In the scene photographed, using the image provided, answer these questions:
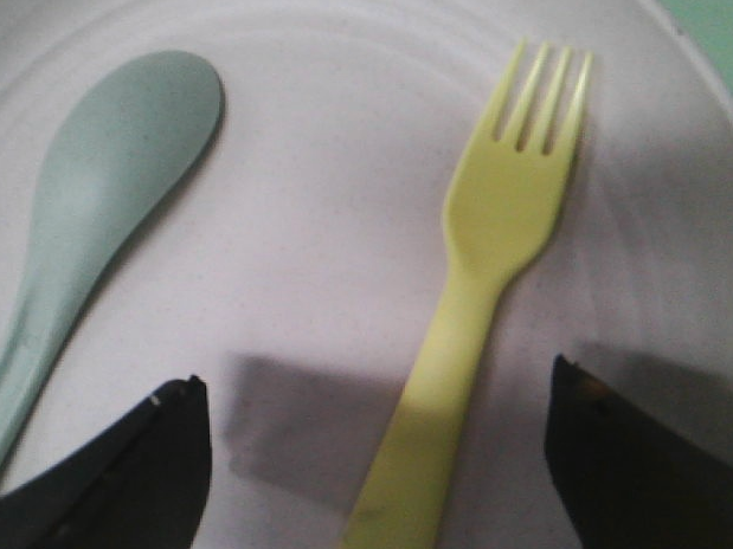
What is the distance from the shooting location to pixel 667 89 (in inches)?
4.72

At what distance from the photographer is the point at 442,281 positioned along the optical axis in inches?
5.58

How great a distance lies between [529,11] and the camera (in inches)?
5.23

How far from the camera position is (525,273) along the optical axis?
14.0cm

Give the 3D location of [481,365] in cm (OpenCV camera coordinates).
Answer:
(2.7, 2.1, 13.8)

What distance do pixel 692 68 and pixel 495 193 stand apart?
0.045 meters

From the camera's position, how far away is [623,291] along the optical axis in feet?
0.442

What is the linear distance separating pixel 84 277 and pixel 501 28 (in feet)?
0.388

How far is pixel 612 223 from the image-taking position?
0.444 feet

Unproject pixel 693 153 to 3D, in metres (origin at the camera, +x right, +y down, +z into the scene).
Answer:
(0.066, -0.025, 0.119)

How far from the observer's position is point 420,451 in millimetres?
128

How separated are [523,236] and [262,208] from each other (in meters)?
0.065

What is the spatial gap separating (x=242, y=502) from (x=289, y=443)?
0.018 m

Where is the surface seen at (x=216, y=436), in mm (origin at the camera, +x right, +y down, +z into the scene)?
(-36, 39, 143)

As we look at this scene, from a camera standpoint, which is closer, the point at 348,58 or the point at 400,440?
the point at 400,440

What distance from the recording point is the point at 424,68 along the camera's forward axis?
0.148 metres

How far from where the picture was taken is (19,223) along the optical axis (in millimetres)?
156

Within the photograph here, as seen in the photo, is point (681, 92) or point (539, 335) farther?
point (539, 335)

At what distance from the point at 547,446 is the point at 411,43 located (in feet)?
0.332

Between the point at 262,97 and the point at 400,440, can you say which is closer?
the point at 400,440

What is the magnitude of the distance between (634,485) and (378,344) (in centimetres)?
6.9
